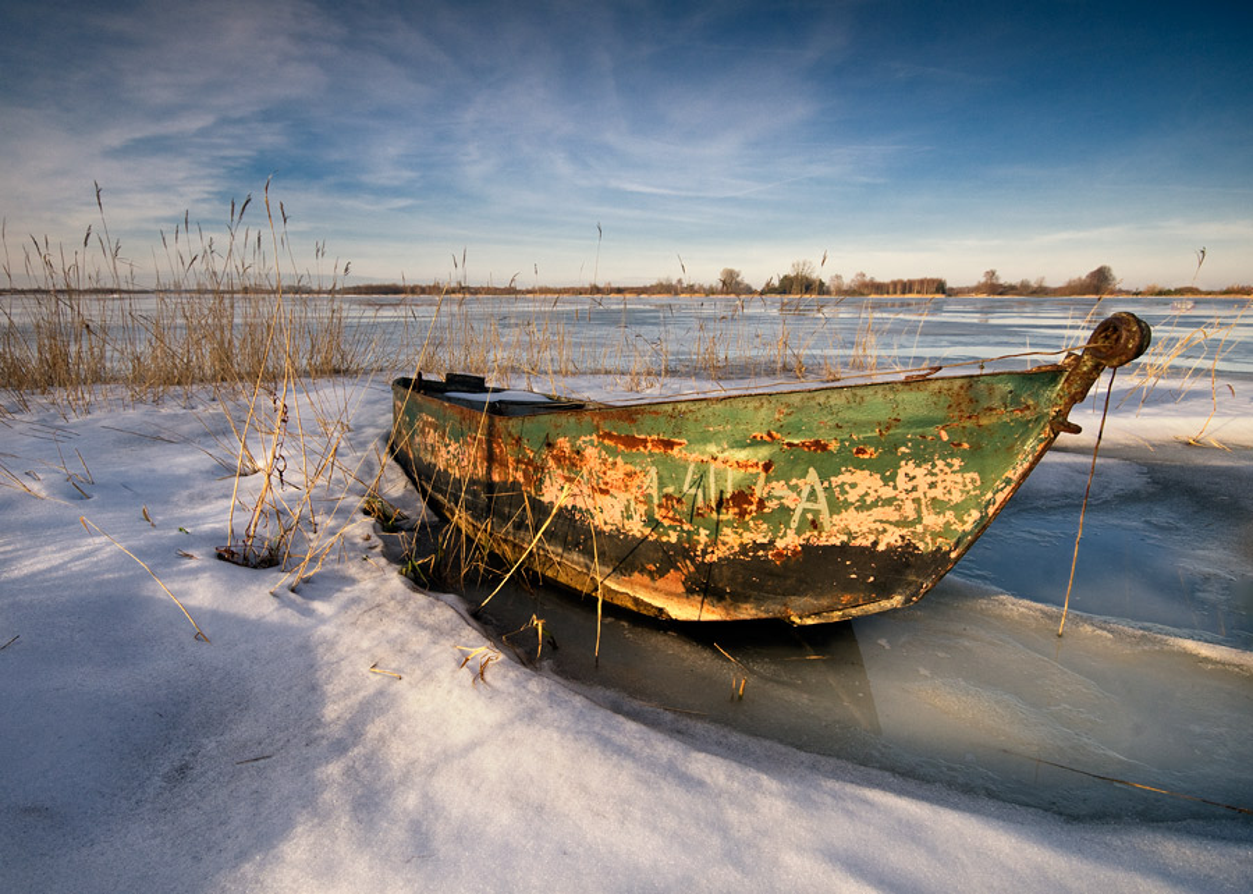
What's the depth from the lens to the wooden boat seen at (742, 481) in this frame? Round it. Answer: Somewhere near 3.4 m.
